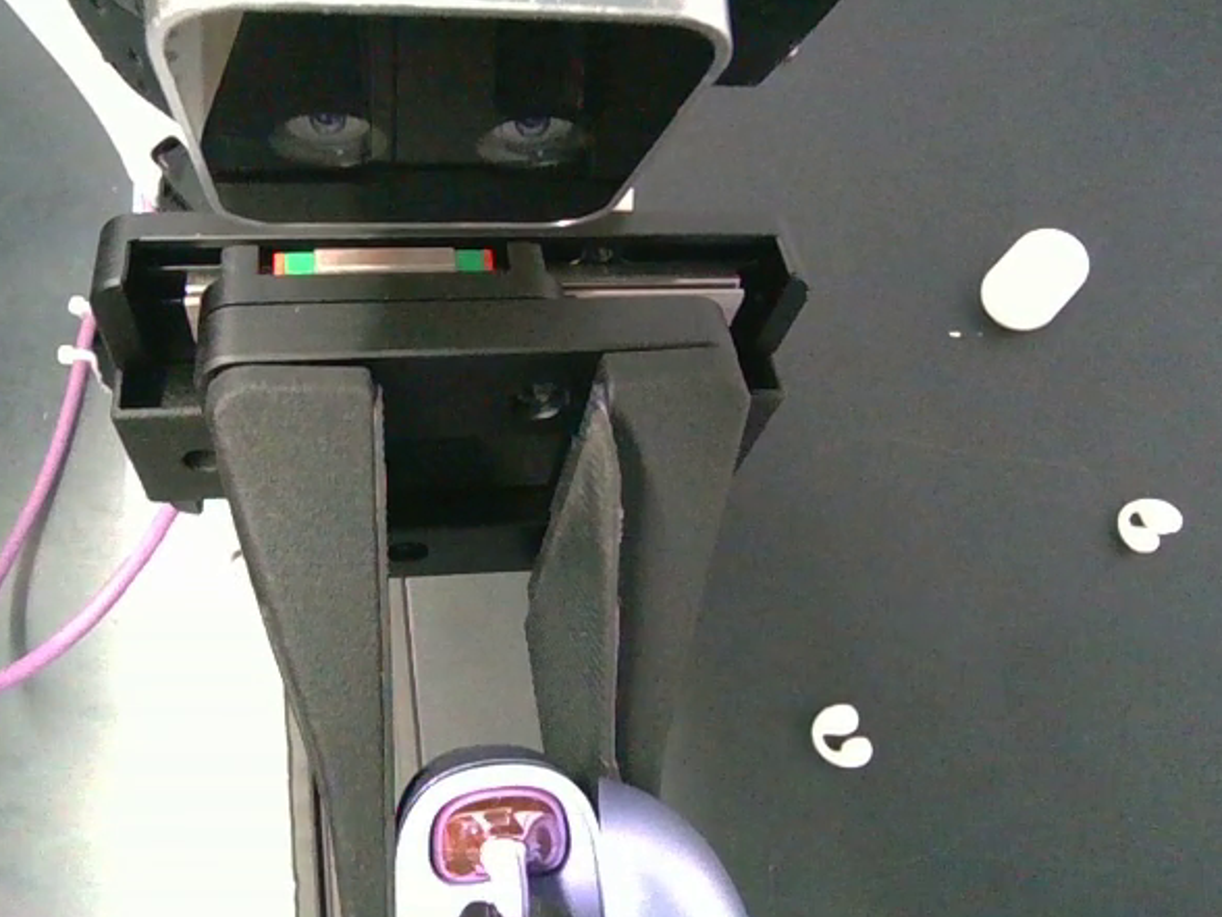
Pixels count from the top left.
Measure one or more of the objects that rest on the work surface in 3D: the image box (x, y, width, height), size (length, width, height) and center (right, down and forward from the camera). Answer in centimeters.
1. white rounded object: [981, 229, 110, 104]; [5.8, 4.1, 2.5]; [22.7, -9.5, 52.0] cm

